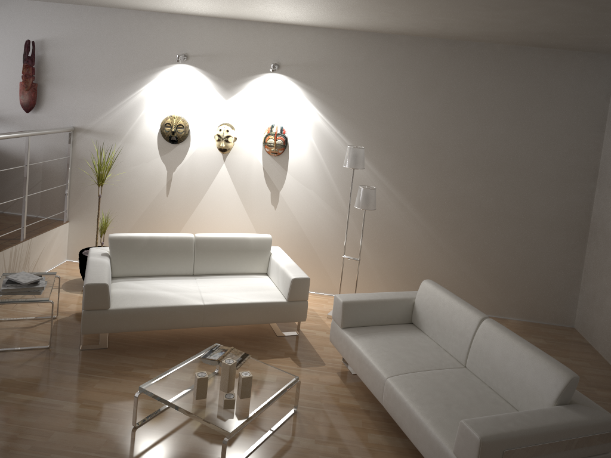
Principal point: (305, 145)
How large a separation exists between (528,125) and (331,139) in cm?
199

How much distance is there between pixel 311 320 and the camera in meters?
4.92

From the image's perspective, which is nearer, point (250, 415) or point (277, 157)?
point (250, 415)

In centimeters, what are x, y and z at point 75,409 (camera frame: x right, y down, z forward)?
(-144, 165, 327)

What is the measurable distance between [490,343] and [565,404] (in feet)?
1.85

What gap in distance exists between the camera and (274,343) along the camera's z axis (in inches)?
173

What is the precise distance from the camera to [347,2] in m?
3.81

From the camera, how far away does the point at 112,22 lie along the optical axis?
5540 millimetres

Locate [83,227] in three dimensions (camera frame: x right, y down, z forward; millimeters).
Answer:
(-2446, 906, 5765)

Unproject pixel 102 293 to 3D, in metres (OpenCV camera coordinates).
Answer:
(-1.49, 1.08, 3.84)

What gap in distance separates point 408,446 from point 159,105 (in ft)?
12.9

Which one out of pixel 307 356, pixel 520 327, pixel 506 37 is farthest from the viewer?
pixel 520 327

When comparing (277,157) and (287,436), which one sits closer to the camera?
(287,436)

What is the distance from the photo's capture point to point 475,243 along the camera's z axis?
213 inches

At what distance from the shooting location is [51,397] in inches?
132

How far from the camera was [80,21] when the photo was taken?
556 centimetres

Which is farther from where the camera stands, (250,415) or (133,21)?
(133,21)

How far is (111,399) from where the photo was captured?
11.2 ft

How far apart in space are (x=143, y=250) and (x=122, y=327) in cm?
77

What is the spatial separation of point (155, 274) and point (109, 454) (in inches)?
69.4

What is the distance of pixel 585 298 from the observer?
5.23 metres

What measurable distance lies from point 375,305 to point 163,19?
358 centimetres

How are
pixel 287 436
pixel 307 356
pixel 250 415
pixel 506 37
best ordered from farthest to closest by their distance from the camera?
pixel 506 37 → pixel 307 356 → pixel 287 436 → pixel 250 415
